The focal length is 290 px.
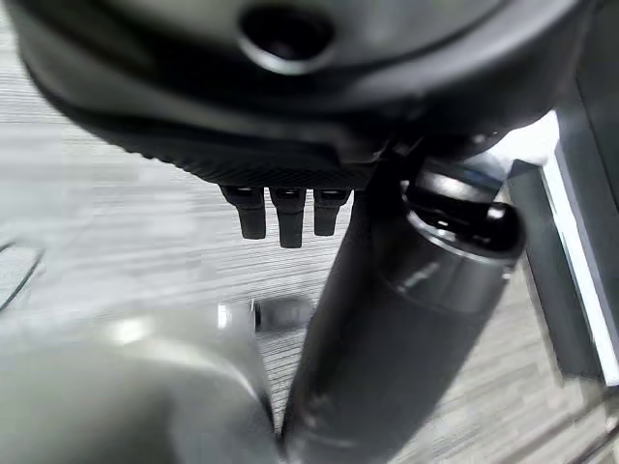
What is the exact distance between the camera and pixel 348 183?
8.0 cm

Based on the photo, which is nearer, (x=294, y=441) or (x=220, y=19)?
(x=220, y=19)

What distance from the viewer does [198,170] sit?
0.08 metres

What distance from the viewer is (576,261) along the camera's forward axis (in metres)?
0.76

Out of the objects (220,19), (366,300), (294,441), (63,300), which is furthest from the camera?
(63,300)

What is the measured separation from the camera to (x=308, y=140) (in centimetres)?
5.5

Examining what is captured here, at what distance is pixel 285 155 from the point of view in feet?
0.20

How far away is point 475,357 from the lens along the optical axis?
0.78m

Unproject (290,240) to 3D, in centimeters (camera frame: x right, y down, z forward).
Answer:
(-2.0, -0.2, 18.8)

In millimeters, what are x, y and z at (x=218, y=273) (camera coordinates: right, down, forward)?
(-200, 57, 570)

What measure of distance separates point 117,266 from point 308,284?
35.1cm

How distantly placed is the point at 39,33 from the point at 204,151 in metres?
0.03

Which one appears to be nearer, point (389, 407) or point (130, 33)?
point (130, 33)

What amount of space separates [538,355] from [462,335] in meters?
1.10

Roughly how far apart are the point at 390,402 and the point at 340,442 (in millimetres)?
22

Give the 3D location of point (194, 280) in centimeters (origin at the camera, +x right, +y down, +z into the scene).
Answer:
(-23.8, 7.0, 55.4)

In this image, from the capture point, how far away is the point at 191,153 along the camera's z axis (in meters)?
0.06

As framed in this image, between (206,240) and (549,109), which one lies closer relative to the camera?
(549,109)

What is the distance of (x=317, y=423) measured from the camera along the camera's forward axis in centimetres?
8.3

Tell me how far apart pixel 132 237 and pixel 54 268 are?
0.12 meters

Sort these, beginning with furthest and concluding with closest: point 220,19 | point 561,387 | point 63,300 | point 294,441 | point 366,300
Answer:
point 561,387 > point 63,300 > point 294,441 > point 366,300 > point 220,19

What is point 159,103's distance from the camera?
5.0 cm
